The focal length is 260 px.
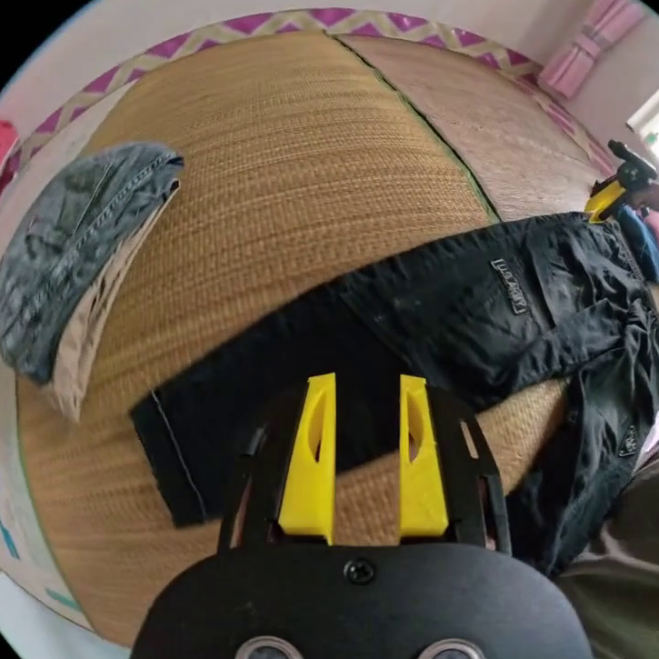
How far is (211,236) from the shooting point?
31.7 centimetres

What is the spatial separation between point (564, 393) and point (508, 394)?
12.5 cm

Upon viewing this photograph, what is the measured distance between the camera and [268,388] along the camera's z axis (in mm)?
256

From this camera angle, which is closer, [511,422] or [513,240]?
[511,422]

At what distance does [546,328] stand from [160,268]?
1.789 feet

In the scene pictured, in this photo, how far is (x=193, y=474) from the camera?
0.747 feet

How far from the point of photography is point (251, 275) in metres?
0.297

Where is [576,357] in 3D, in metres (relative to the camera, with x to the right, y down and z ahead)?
(0.376, 0.026, 0.273)

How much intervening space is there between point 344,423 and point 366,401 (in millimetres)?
32

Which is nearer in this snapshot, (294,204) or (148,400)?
(148,400)

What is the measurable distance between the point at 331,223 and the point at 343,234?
2.5cm

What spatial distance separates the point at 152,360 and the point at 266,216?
0.743ft

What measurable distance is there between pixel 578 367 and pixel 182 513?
577mm

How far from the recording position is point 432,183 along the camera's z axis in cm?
36.0

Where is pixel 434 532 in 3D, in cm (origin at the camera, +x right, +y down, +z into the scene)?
(2.6, 5.2, 4.9)

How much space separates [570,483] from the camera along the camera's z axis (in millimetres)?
180

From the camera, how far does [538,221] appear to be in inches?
14.06

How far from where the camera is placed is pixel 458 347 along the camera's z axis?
10.55 inches

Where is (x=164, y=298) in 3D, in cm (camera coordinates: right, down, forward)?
(-20.8, -4.5, 29.1)

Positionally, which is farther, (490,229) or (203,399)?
(490,229)

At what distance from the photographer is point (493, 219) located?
0.346 metres
